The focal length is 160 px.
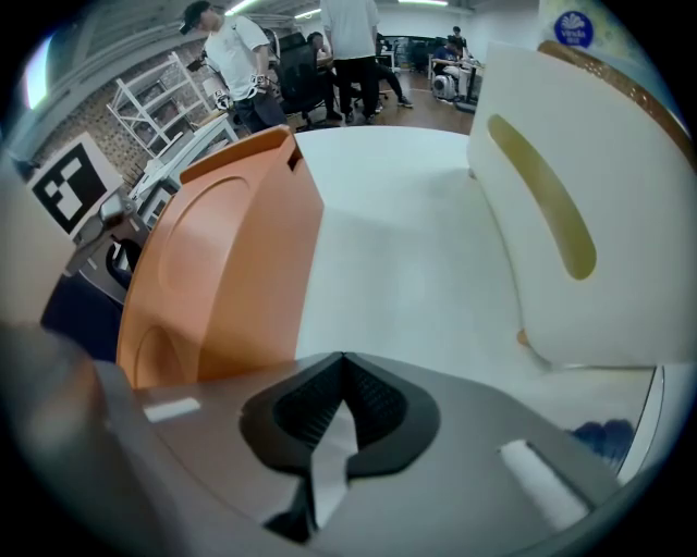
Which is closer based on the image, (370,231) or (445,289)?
(445,289)

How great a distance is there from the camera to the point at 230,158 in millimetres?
97

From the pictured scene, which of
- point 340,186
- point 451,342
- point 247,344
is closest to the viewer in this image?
point 247,344

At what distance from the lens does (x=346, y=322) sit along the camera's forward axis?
11.4cm

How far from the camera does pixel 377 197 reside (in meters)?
0.15

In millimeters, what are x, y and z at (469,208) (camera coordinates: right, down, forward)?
(115, -65, 130)

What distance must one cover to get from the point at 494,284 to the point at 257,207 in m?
0.17

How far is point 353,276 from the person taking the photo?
0.410ft

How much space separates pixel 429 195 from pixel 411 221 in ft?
0.13

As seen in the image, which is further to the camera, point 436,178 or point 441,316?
point 436,178

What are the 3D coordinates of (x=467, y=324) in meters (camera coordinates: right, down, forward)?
(0.083, 0.034, 0.099)

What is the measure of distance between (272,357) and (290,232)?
88 mm

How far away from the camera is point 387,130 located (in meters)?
0.20

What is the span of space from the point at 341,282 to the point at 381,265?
0.03m

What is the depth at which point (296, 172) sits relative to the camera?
10.9 cm

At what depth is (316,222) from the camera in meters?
0.14

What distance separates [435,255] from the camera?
120 millimetres
